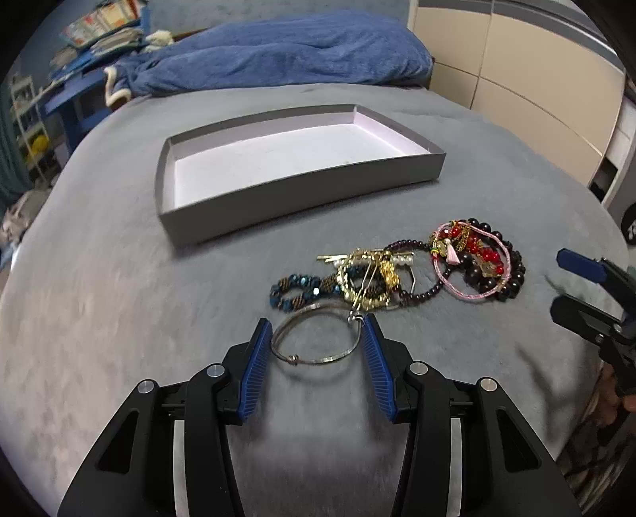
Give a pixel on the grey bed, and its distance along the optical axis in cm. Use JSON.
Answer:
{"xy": [119, 278], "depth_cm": 14.6}

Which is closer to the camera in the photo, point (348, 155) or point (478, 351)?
point (478, 351)

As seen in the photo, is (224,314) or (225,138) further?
(225,138)

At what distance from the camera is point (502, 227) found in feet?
0.696

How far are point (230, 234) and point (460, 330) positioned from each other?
7.07 inches

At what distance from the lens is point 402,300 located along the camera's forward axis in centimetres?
14.9

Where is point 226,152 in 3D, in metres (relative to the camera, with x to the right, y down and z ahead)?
(-0.117, -0.141, 0.275)

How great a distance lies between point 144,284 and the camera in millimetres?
146

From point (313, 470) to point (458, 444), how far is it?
7.7 cm

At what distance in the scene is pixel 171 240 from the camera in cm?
15.5

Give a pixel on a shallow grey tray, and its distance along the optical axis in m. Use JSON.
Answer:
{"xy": [302, 199], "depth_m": 0.189}

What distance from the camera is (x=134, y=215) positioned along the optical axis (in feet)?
0.643

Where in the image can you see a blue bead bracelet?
(296, 288)

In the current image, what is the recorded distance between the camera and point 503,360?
0.117 metres

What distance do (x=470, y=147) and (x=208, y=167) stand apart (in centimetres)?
46.1

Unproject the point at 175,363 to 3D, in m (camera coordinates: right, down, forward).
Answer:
(-0.081, 0.057, 0.114)

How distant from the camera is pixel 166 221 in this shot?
143mm

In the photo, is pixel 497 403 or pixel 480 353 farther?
pixel 480 353

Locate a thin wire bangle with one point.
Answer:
(316, 338)

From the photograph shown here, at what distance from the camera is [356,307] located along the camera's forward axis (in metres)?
0.143

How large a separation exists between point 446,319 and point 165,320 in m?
0.180

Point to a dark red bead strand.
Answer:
(421, 271)
